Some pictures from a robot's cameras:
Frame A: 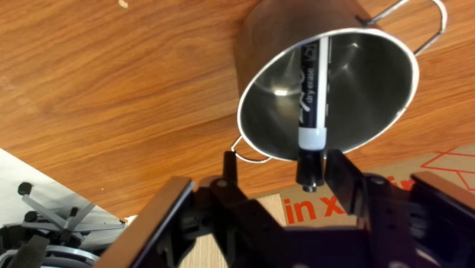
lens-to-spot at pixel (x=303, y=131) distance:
16.0 cm
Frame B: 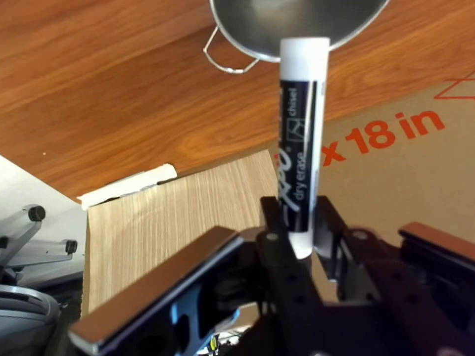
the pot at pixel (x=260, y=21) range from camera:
21.9 cm
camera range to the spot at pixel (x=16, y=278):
220.9 cm
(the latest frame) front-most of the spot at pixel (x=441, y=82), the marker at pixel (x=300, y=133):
the marker at pixel (x=300, y=133)
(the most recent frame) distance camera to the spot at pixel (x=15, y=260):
220.6 cm
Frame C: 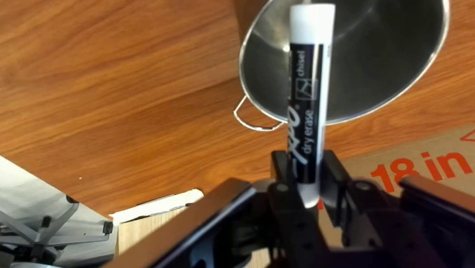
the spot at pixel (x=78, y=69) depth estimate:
22.9 cm
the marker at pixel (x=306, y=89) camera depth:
14.1 cm
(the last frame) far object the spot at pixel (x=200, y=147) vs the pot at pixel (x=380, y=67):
the spot at pixel (x=200, y=147)
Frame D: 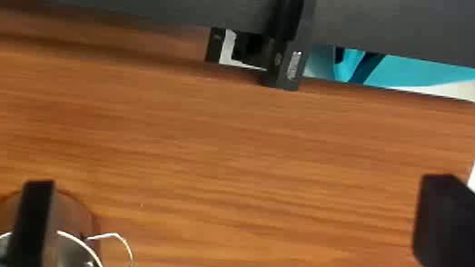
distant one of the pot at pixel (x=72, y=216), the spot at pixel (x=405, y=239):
the spot at pixel (x=405, y=239)
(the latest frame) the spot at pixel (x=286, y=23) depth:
45.7 cm
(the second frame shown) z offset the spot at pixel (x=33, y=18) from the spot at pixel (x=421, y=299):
14.1 cm
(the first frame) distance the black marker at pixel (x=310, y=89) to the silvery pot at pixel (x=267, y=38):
3.7 cm
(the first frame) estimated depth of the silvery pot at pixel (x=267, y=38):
13.5 cm
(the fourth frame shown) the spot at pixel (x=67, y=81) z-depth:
44.3 cm
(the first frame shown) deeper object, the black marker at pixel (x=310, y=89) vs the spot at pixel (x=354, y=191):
the black marker at pixel (x=310, y=89)
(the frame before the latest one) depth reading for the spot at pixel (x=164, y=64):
23.0 cm
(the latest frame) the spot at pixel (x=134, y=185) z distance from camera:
47.9 cm
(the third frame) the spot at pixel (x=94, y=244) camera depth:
235.9 cm
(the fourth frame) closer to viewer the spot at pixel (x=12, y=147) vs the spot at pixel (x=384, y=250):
the spot at pixel (x=12, y=147)
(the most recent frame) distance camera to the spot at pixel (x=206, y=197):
49.4 cm
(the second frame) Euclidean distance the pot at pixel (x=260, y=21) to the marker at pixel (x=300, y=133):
10.9 cm
